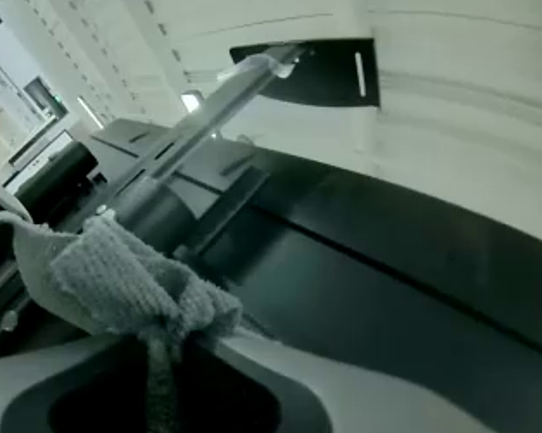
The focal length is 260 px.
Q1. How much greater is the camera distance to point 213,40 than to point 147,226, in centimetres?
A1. By about 160.4 centimetres.

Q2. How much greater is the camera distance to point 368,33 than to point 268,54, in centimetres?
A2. By about 85.3 centimetres.

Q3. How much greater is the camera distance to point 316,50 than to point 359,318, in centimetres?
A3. By about 14.0 centimetres.

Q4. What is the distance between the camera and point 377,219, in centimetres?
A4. That's 28.0 centimetres.

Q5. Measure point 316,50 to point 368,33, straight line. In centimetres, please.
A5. 116.8 centimetres

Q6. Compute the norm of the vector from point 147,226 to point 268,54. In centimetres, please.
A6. Just about 31.8 centimetres.

